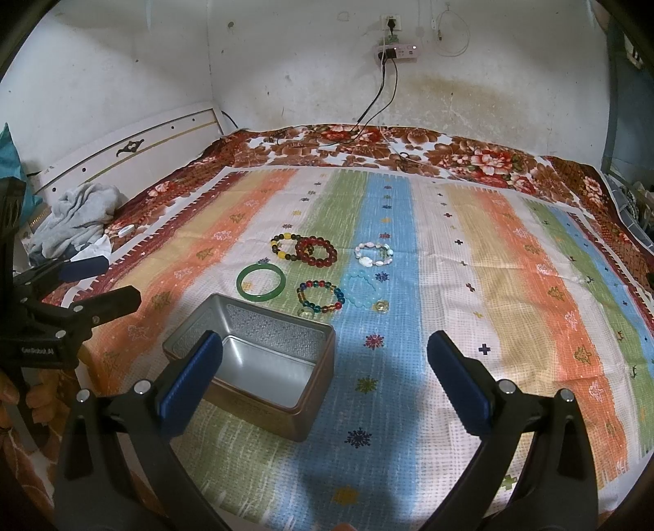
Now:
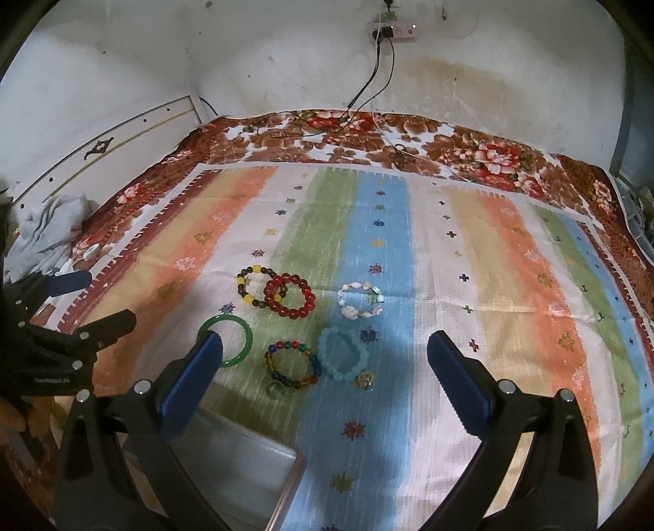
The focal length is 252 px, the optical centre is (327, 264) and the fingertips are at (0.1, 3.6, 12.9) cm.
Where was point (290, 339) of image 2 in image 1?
[317, 280]
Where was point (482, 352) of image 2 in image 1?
[478, 294]
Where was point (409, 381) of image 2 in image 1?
[418, 309]
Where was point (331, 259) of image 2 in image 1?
[348, 230]
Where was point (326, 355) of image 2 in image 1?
[348, 289]
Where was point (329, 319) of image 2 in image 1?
[349, 267]
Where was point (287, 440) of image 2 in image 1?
[316, 351]
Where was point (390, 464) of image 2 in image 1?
[409, 368]
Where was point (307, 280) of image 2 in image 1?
[330, 241]
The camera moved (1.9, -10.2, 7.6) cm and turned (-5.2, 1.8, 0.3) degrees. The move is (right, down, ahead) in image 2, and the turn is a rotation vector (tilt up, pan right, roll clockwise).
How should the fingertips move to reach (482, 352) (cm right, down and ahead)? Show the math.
Match in image 1: (478, 294)
Lens distortion: too large to triangulate
Depth: about 26.2 cm
Right of the camera: about 19.8 cm
Down from the camera: about 11.2 cm
Offset = (right, down, depth) - fingertips = (19.8, 11.2, 26.2) - (0.1, 3.6, 12.9) = (19.7, 7.6, 13.3) cm
Would closing now pinch that exact spot? no
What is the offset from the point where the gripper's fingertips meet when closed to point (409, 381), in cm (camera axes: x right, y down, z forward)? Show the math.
Match in image 1: (418, 309)
Lens distortion: too large to triangulate
Depth: about 24.6 cm
Right of the camera: about 9.1 cm
Down from the camera: about 12.9 cm
Offset = (right, down, depth) - fingertips = (9.1, 12.9, 24.6) - (0.1, 3.6, 12.9) = (9.0, 9.3, 11.7) cm
Would closing now pinch that exact spot? no
